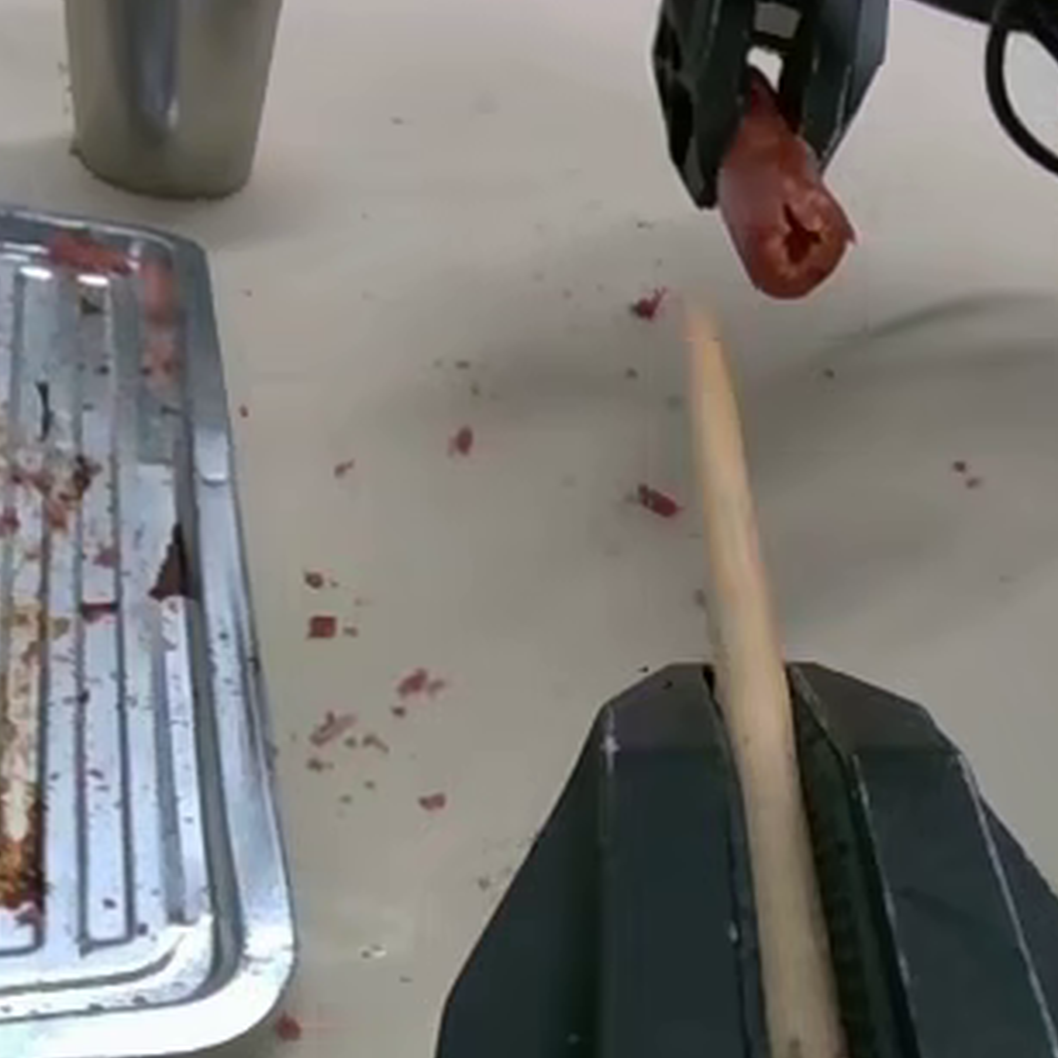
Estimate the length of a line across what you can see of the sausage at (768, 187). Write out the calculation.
Physical size ≈ 1.7 cm
Edge pixels: (723, 212), (814, 164)
Size in the image = √((814 - 723)² + (212 - 164)²) = 103 px
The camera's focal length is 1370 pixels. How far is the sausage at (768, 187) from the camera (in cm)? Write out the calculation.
Depth = focal length × physical size / size in the image = 1370 × 1.7 / 103 = 22.6 cm
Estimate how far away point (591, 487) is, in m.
0.304
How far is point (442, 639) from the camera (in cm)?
25.8
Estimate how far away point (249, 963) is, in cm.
19.7
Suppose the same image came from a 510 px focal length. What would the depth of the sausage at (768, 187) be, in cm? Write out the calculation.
Depth = focal length × physical size / size in the image = 510 × 1.7 / 103 = 8.4 cm
